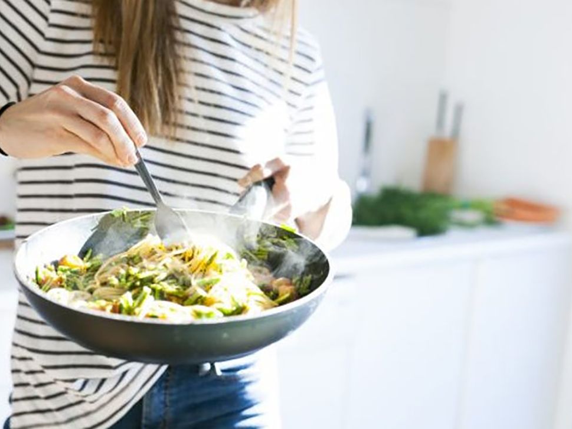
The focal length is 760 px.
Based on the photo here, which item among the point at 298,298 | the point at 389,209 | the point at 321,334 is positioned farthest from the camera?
the point at 389,209

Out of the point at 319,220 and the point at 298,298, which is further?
the point at 319,220

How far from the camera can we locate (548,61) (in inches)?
85.4

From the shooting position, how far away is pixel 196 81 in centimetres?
92

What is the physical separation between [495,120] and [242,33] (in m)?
1.50

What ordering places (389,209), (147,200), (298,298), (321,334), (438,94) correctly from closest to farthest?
(298,298) → (147,200) → (321,334) → (389,209) → (438,94)

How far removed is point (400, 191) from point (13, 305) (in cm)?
124

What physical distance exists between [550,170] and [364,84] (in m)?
0.59

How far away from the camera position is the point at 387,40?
227cm

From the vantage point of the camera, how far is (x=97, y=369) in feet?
2.73

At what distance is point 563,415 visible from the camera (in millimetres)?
2234

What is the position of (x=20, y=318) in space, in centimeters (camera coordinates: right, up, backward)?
(-30, -12, -86)

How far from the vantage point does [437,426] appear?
201 cm

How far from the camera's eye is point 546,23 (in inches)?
85.4

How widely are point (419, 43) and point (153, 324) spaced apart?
1979 mm

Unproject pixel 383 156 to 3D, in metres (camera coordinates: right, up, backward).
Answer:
(0.30, 0.18, -2.36)

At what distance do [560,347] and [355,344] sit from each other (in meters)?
0.77

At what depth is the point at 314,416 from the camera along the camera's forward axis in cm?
173

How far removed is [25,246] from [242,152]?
0.32 meters

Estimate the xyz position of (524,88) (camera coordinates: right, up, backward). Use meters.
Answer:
(0.70, 0.37, -2.23)

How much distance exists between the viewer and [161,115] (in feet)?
2.85

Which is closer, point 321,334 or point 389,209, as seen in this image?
point 321,334

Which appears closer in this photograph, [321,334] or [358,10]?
[321,334]
